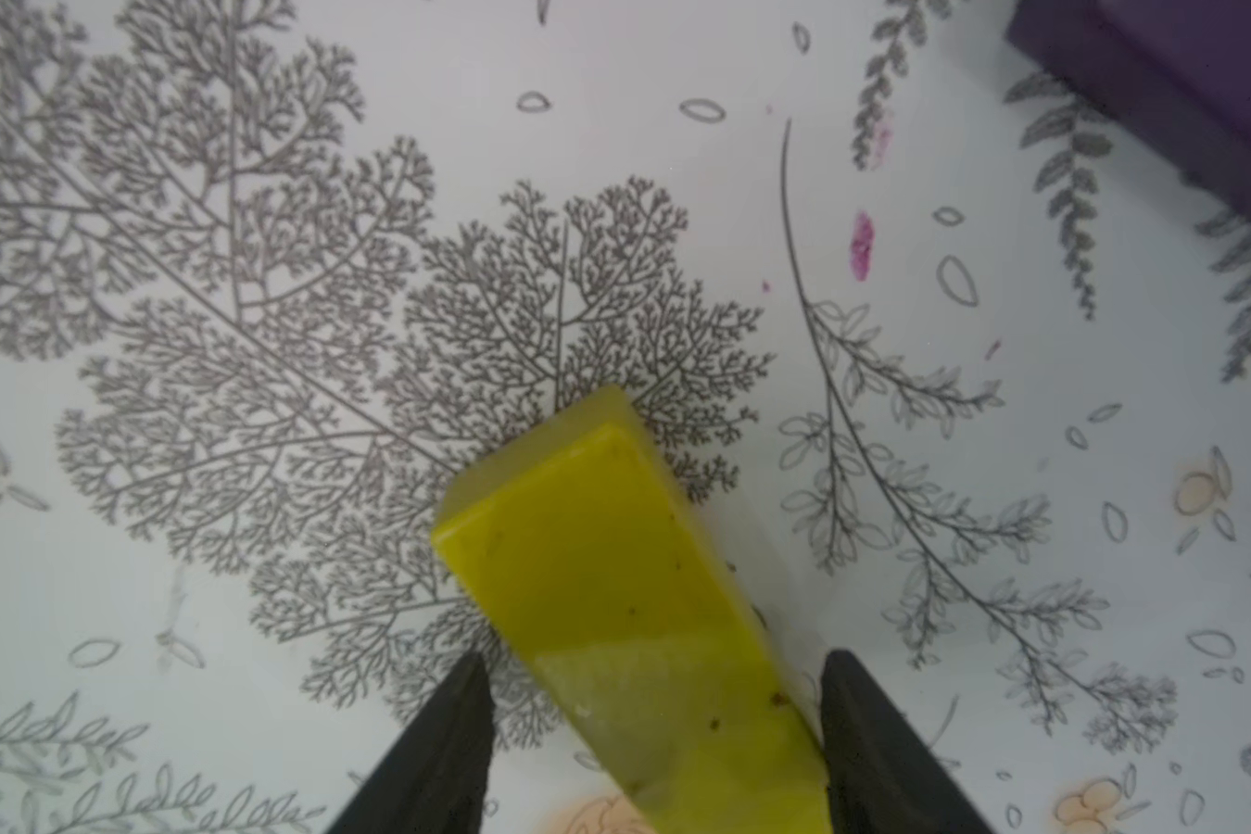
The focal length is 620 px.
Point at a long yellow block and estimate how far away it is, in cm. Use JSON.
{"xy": [574, 545], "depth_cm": 7.9}
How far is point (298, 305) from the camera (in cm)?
8.1
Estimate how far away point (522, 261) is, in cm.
8.3
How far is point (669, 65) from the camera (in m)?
0.078
